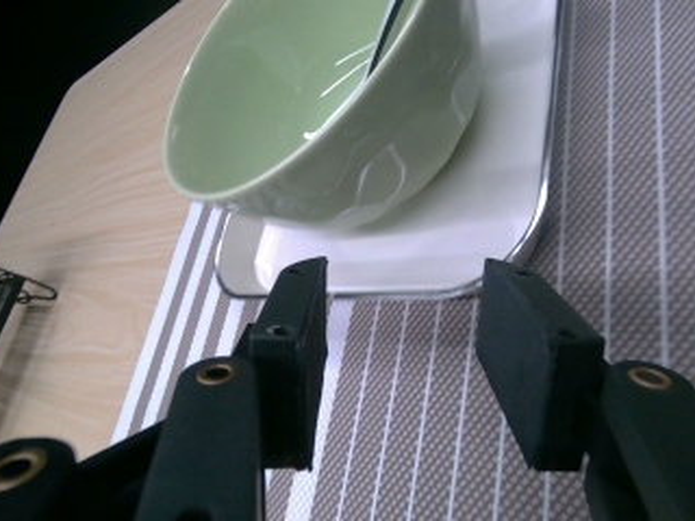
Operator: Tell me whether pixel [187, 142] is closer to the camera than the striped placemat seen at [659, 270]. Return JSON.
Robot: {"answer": false}
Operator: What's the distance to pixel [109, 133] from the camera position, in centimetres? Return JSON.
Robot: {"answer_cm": 48.3}
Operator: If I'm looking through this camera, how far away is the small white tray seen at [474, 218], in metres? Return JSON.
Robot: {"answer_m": 0.157}
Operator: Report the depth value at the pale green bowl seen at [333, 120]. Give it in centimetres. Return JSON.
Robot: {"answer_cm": 11.5}
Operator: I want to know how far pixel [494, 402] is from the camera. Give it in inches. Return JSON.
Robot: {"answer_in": 5.3}
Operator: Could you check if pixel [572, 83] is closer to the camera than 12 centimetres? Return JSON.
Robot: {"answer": false}
